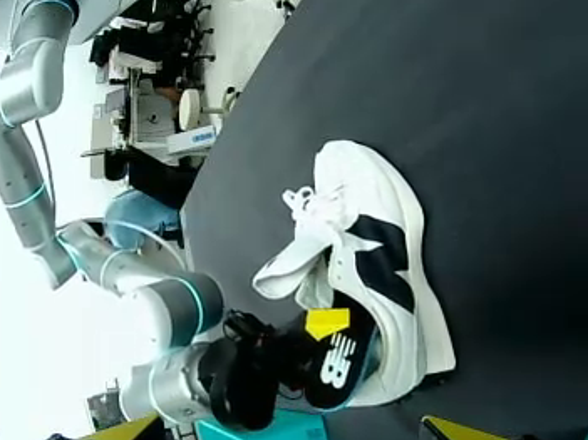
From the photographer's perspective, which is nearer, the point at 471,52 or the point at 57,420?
the point at 471,52

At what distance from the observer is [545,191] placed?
0.23 metres

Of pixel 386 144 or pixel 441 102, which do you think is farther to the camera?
pixel 386 144

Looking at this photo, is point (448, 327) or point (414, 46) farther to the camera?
point (414, 46)

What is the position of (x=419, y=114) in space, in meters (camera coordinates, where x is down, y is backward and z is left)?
(-0.116, -0.348, -0.130)

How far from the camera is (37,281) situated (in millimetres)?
2610

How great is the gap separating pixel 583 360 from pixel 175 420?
46.3 centimetres

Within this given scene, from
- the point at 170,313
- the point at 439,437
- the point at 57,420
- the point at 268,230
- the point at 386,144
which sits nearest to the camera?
the point at 439,437

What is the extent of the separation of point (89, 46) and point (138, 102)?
1.77 meters

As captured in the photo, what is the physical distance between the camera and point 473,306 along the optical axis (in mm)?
294

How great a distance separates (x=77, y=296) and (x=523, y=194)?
11.014 feet

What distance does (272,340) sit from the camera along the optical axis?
346mm

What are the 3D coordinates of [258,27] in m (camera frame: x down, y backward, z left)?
(-1.467, -2.375, 0.254)

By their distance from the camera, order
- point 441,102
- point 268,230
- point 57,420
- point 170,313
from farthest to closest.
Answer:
point 57,420 > point 268,230 > point 170,313 > point 441,102

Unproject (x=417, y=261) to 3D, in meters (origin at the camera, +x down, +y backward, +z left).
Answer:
(0.038, -0.334, -0.123)

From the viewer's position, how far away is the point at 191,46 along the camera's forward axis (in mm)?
3593

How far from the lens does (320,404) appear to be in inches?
10.04

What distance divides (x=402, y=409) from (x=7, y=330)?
134.17 inches

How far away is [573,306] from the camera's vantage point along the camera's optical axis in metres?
0.21

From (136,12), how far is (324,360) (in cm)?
414.4

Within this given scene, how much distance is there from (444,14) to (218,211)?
69.6 centimetres

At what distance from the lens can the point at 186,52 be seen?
3.55 metres

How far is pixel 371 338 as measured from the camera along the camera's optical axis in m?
0.28
